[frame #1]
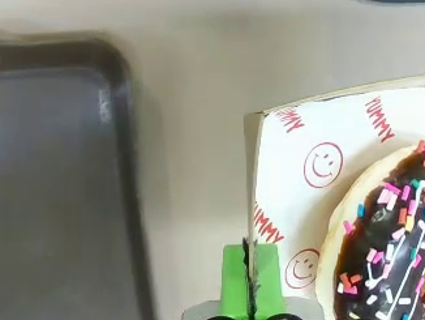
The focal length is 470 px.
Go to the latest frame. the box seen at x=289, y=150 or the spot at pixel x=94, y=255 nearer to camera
box seen at x=289, y=150

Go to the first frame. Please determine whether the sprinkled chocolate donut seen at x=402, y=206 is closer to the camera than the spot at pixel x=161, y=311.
Yes.

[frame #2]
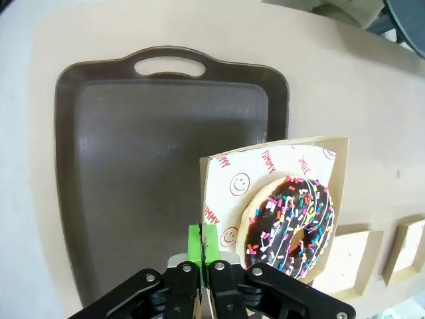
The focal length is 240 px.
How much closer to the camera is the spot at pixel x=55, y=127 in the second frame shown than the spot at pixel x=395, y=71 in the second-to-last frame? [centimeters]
8.2

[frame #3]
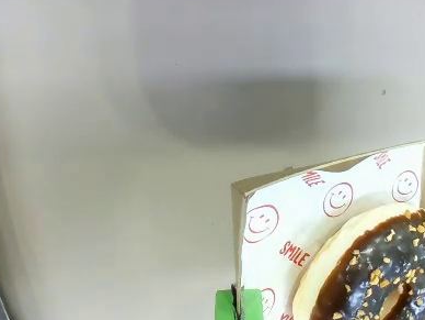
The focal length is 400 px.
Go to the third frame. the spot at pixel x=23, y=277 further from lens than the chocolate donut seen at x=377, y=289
Yes.

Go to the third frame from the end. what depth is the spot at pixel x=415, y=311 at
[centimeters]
16.4

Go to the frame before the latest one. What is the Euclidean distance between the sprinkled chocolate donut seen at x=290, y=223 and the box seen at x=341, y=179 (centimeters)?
7.8

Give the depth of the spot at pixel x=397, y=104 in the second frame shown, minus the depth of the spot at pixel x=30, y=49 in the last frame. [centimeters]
6.1

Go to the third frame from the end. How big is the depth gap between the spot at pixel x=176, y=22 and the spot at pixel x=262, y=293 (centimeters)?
21.1

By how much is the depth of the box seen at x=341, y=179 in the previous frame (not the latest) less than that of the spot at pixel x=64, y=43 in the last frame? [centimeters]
7.8

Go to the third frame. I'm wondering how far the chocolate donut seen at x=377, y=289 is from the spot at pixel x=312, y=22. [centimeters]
20.3

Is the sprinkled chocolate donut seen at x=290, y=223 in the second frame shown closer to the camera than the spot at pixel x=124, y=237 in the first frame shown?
Yes.

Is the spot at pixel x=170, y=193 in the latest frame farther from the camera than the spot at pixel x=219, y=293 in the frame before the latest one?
Yes.

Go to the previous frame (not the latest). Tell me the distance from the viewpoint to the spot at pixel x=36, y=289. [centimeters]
30.9

